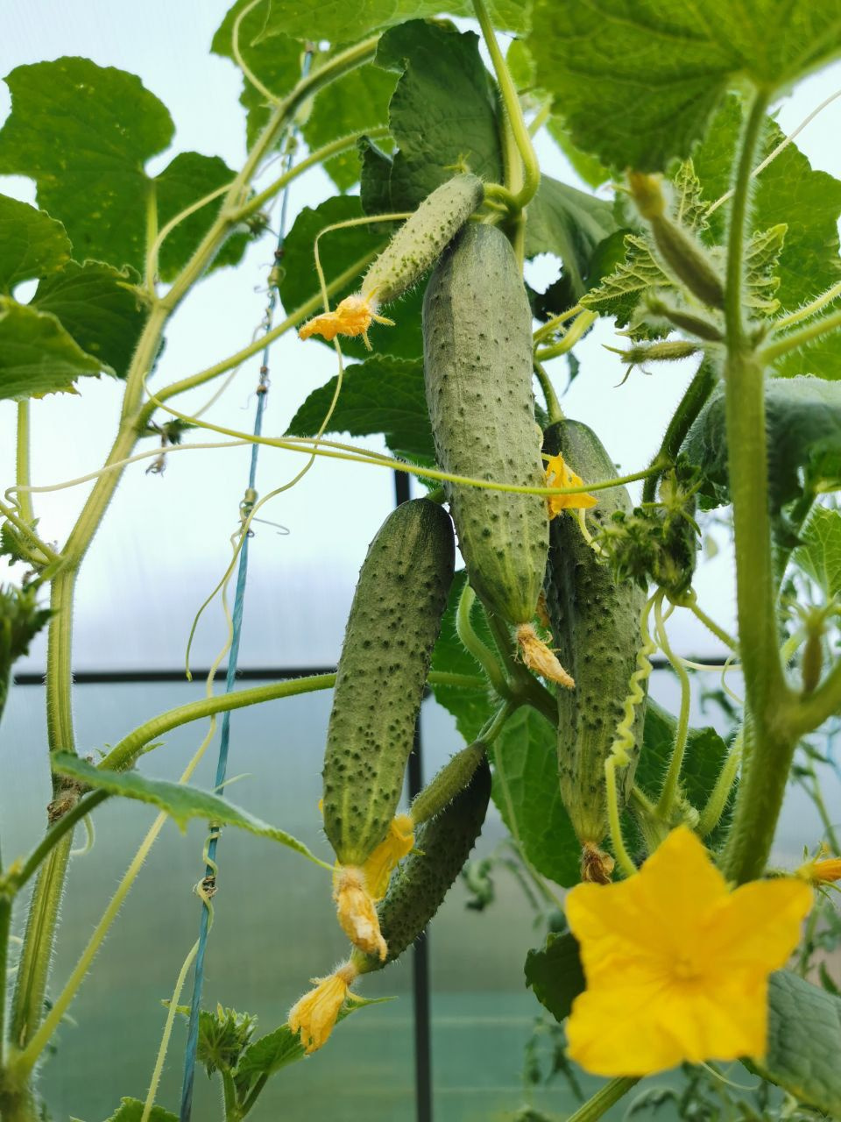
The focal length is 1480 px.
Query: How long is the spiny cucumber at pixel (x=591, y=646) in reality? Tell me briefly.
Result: I'd say 4.8 inches.
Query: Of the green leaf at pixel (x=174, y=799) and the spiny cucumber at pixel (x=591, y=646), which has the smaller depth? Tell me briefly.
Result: I'd say the green leaf.
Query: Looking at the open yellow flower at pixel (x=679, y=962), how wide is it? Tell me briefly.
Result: Roughly 2.1 inches.
